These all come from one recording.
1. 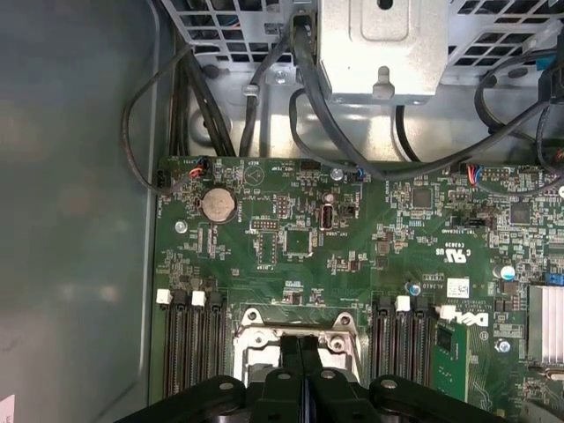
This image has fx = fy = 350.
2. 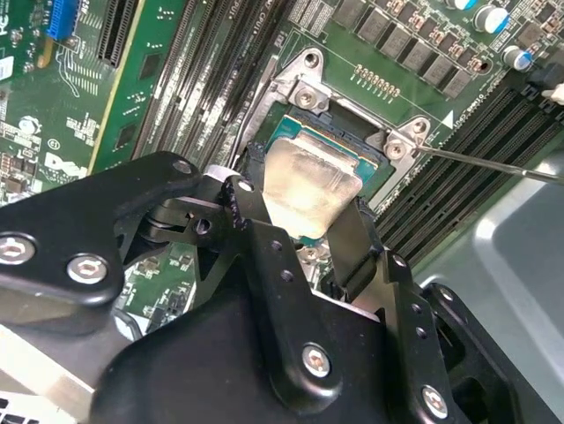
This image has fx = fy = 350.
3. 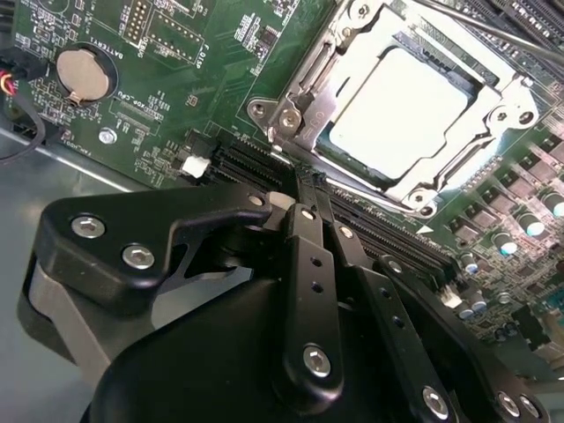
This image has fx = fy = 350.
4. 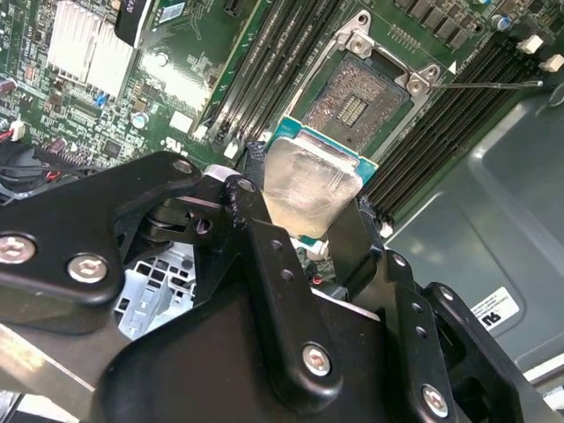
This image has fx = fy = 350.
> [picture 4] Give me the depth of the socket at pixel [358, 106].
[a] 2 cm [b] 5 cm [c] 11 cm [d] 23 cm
[d]
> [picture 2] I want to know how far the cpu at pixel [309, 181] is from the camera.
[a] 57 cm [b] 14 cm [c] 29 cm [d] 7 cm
[b]
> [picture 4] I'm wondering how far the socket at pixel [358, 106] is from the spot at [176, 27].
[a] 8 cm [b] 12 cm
[b]
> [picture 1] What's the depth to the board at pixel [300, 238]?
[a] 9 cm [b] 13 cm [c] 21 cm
[c]
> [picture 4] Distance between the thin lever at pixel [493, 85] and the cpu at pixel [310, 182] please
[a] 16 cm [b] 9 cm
[a]
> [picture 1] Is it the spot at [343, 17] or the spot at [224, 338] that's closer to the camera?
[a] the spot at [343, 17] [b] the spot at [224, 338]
[a]
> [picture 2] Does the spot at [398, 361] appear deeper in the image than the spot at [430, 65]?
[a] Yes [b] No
[b]
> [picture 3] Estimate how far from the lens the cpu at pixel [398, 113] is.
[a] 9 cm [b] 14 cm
[b]
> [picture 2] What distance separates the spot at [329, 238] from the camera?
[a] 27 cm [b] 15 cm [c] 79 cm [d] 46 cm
[b]
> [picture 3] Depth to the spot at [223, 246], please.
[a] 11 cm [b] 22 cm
[a]
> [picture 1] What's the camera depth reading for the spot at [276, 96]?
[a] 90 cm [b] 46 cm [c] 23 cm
[c]
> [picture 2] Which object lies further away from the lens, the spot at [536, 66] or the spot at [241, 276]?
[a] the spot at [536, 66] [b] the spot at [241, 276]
[a]
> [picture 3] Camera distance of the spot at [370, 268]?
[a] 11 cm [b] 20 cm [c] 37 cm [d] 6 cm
[a]
